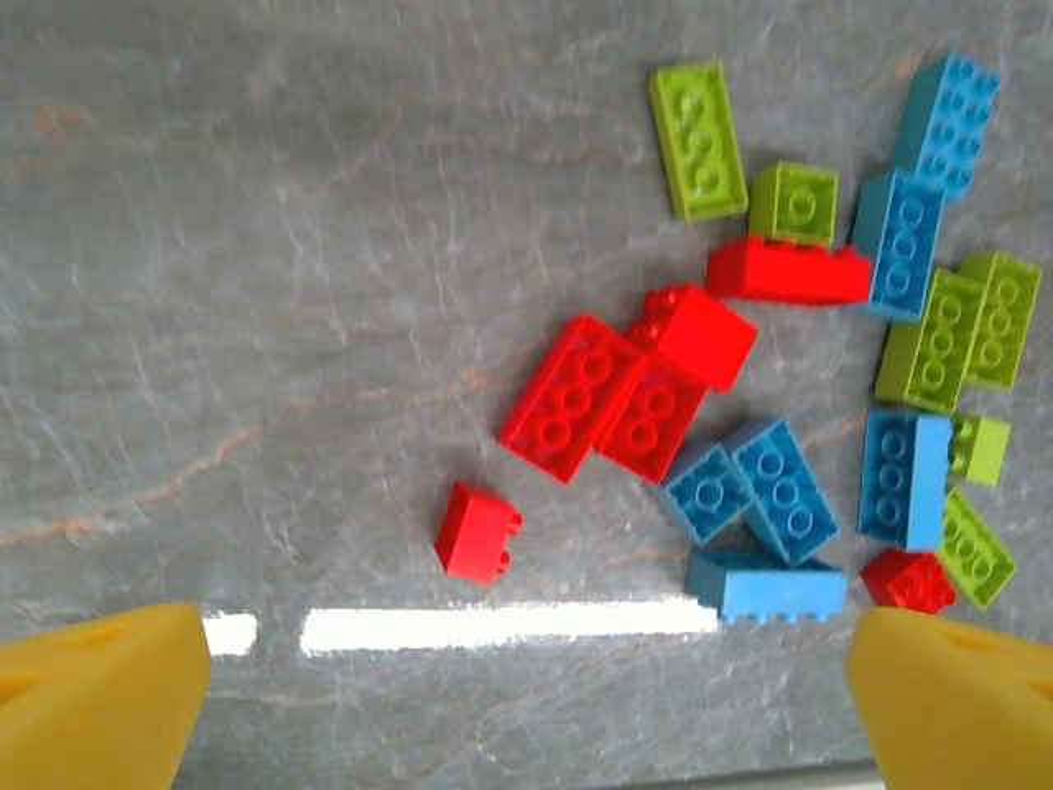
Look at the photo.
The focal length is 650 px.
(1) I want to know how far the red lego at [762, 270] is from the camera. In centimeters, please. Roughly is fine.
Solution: 27 cm.
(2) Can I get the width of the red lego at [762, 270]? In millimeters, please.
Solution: 25 mm.
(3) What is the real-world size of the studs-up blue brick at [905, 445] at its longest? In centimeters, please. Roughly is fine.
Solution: 6 cm.
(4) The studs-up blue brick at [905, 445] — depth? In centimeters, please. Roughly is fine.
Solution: 31 cm.
